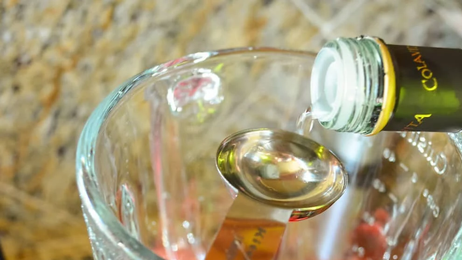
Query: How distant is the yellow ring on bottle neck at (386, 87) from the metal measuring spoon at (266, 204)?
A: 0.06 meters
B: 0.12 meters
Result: A: 0.06 meters
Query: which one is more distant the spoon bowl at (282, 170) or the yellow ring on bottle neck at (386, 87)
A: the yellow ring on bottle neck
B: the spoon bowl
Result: B: the spoon bowl
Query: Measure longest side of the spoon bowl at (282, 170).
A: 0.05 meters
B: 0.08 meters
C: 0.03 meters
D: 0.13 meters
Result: A: 0.05 meters
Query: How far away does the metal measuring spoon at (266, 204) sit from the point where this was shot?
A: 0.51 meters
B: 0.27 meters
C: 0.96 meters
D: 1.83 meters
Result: B: 0.27 meters
